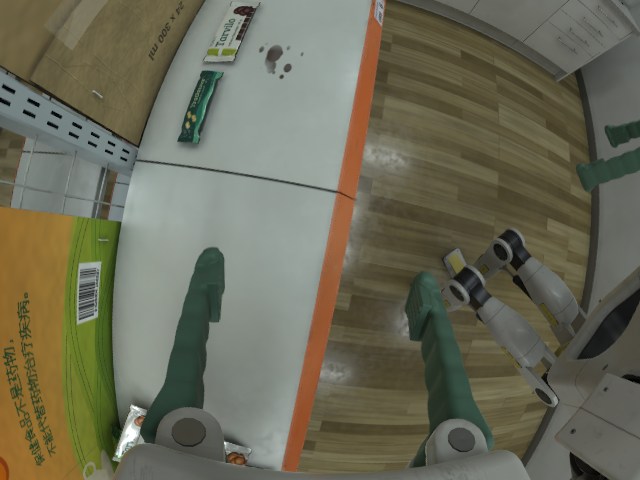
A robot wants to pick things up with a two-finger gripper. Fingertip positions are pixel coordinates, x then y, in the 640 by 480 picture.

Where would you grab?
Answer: [[185, 104], [219, 106]]

